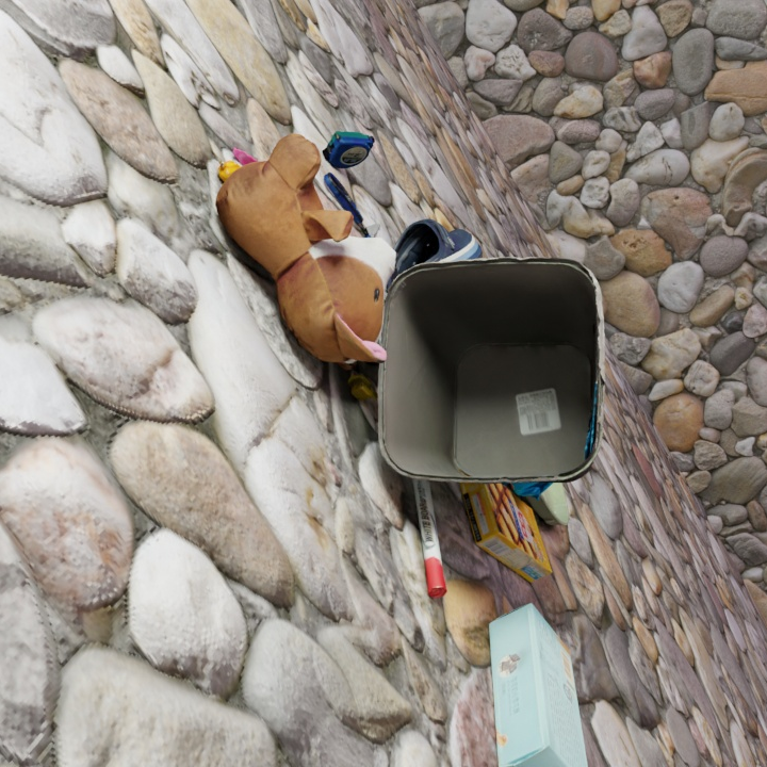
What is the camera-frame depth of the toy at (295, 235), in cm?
84.1
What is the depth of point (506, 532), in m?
1.069
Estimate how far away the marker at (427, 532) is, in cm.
89.2
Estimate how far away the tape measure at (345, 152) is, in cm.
122.0
